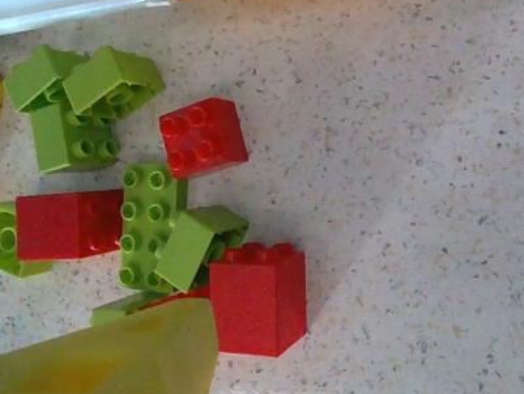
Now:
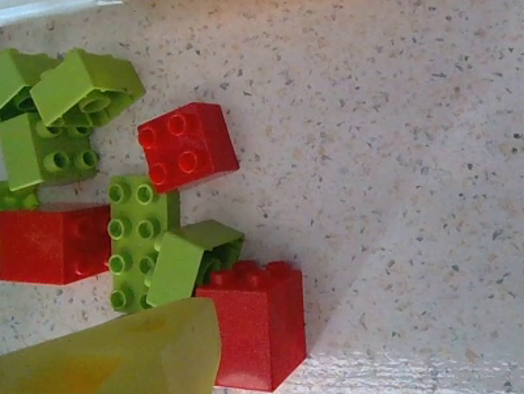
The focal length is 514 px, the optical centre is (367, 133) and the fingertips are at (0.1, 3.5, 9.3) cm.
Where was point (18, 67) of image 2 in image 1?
[52, 61]
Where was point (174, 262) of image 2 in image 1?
[186, 240]
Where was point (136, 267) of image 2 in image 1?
[145, 247]
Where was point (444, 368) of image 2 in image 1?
[433, 342]
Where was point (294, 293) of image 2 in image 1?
[298, 272]
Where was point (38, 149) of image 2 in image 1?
[67, 136]
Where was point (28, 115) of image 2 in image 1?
[59, 105]
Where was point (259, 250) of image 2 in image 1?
[266, 233]
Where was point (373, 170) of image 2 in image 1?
[372, 162]
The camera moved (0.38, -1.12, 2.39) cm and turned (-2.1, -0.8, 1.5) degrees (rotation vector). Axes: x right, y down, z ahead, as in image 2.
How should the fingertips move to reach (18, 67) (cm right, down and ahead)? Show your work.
Same point in image 1: (52, 61)
Lens distortion: small
With the camera's turn undone = (52, 61) rotated by (2.1, 0.8, -1.5) degrees = (58, 51)
Shift in x = 58 - 18 = 40 px
Pixels from centre = 58 - 367 = -309 px
Depth = (focal length * move right - pixels from centre * move ahead) / shift = (514 * 0.38 - (-309) * 2.39) / 40 = (195.32 - (-738.51)) / 40 = 933.83 / 40 = 23.3 cm
Right of the camera: about -16.0 cm
Down from the camera: about -3.0 cm
Offset = (right, down, depth) - fingertips = (-16.0, -3.0, 23.3) - (0.1, 3.5, 9.3) = (-16.1, -6.5, 14.0) cm
Is that point where the fingertips would close? no
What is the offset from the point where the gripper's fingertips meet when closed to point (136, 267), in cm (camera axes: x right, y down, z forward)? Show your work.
Same point in image 1: (145, 247)
Lens distortion: small
With the camera's turn undone = (145, 247) rotated by (2.1, 0.8, -1.5) degrees = (158, 232)
Shift in y = 232 - 267 = -35 px
Pixels from centre = 232 - 133 = 99 px
Depth = (focal length * move down - pixels from centre * move ahead) / shift = (514 * (-1.12) - 99 * 2.39) / (-35) = (-575.68 - 236.61) / (-35) = -812.29 / (-35) = 23.2 cm
Right of the camera = (x - centre x) * depth / focal length = (136 - 367) * 23.2 / 514 = -10.4 cm
Down from the camera = (y - centre y) * depth / focal length = (267 - 133) * 23.2 / 514 = 6.0 cm
Offset = (right, down, depth) - fingertips = (-10.4, 6.0, 23.2) - (0.1, 3.5, 9.3) = (-10.5, 2.5, 13.9) cm
Is that point where the fingertips would close? no
